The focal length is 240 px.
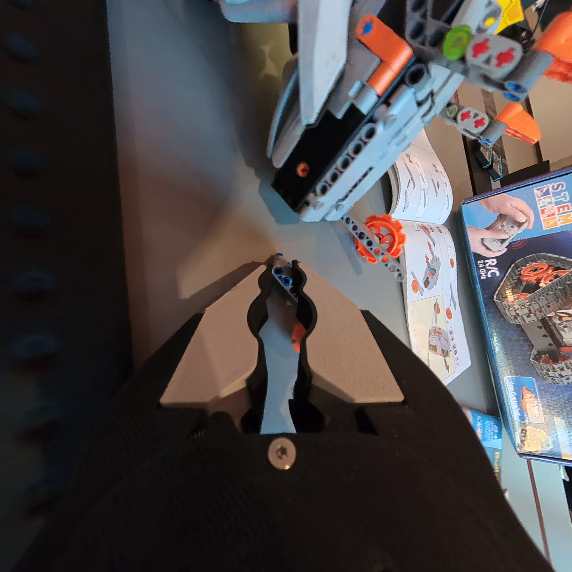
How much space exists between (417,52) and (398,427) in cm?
13.0

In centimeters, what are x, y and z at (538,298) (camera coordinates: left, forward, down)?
(-28.7, 27.3, 1.5)

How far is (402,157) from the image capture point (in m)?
0.245

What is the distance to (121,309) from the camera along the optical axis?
0.098 m

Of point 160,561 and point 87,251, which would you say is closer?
point 160,561

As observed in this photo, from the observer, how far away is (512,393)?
0.947 ft

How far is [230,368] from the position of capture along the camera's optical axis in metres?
0.073

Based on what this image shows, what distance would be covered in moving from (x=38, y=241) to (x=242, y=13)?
126 mm

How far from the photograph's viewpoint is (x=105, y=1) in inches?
4.56

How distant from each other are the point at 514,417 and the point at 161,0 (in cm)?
49.9

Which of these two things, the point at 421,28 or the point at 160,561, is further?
the point at 421,28

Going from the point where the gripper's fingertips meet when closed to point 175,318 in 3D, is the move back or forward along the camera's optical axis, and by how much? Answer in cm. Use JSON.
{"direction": "back", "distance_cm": 3.1}

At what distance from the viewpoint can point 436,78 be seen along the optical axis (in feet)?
0.345

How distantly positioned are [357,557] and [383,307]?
20.1cm

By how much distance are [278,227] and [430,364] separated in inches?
8.45

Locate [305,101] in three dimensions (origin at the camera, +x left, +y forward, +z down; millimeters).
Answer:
(-8, 98, -76)

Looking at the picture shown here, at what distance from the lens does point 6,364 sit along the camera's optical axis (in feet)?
0.243

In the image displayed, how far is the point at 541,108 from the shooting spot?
448.2 cm

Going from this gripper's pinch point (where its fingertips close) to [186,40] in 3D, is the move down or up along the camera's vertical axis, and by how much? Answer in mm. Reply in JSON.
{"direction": "up", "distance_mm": 137}

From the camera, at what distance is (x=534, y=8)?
1.347 meters

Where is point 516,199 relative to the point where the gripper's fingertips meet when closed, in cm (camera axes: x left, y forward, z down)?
(-26.9, 12.6, -8.7)

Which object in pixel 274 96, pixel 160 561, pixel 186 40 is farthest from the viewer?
pixel 274 96

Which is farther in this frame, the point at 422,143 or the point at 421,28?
the point at 422,143

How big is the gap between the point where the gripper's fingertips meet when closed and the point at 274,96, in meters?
0.133

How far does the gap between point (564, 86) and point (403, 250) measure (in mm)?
7211

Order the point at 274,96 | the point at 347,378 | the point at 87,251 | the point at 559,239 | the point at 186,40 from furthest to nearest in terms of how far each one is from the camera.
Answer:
the point at 559,239
the point at 274,96
the point at 186,40
the point at 87,251
the point at 347,378

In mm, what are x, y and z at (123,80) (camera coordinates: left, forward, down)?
(83, 123, -106)
